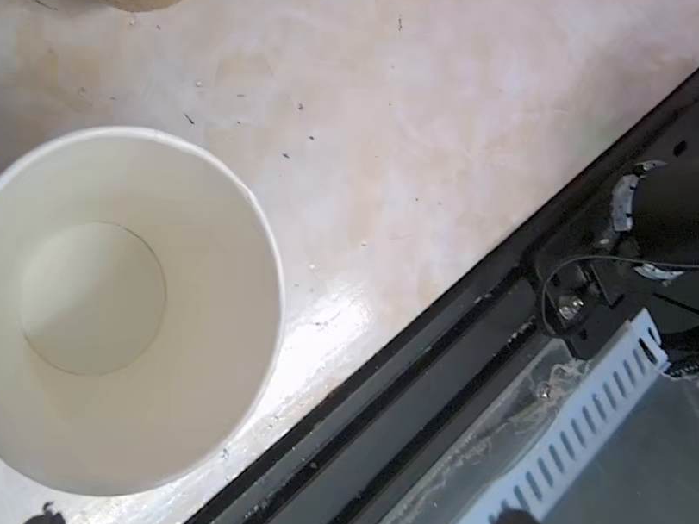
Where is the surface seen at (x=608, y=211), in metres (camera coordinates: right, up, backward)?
(0.158, 0.031, -0.384)

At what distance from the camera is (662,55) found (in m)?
0.437

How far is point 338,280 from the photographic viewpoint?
300mm

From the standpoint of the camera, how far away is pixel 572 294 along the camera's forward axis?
36.3 centimetres

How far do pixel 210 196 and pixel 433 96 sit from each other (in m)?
0.198

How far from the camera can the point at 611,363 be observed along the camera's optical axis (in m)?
0.386

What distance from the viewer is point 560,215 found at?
1.242ft

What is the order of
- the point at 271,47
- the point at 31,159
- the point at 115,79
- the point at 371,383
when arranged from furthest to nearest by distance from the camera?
the point at 371,383 → the point at 271,47 → the point at 115,79 → the point at 31,159

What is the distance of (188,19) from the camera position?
0.264 metres

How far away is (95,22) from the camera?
0.795ft

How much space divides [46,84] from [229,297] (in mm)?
129

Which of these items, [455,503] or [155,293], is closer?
[155,293]

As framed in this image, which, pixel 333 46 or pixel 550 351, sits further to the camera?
pixel 550 351

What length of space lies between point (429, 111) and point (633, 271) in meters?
0.163

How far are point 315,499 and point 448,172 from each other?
0.179 metres

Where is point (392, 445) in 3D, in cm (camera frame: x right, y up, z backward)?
(2.0, -8.7, -31.3)

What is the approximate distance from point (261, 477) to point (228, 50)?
192mm

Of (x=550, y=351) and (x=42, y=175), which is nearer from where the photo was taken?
(x=42, y=175)

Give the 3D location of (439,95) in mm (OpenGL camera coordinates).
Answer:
(50, 91, -337)

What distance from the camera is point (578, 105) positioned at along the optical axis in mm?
393

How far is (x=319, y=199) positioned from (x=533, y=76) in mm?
171

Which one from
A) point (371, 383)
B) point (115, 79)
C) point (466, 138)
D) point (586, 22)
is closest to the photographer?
point (115, 79)

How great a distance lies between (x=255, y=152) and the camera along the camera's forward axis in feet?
0.916
